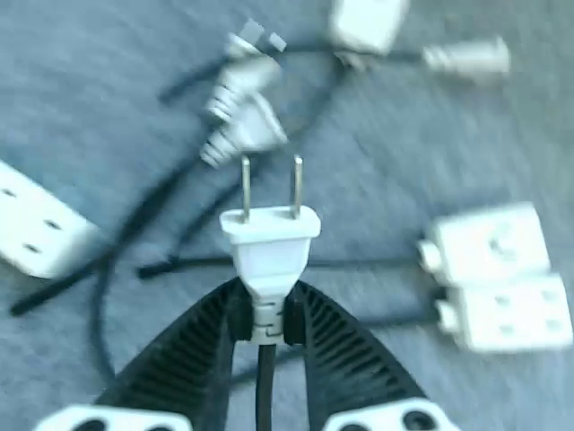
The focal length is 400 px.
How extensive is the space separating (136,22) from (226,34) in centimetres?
4.2

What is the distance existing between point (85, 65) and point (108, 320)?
11.6 cm

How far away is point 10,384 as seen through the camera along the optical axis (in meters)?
0.166

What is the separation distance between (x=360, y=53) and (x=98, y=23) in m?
0.126

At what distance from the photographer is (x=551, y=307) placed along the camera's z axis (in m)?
0.180

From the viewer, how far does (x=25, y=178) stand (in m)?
0.165

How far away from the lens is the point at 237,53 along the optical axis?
0.646ft

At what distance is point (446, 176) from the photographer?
0.202 m

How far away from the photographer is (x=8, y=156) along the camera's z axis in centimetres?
17.8

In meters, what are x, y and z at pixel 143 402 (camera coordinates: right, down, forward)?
(-0.030, 0.037, 0.080)

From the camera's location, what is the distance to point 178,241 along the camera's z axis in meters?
0.182

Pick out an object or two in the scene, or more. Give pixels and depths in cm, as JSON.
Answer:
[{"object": "white two-prong plug", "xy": [270, 235], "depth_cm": 10.8}]

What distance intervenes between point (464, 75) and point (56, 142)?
0.656ft

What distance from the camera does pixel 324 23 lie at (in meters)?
0.204

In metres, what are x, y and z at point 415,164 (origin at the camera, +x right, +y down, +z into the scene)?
(0.059, -0.025, 0.200)
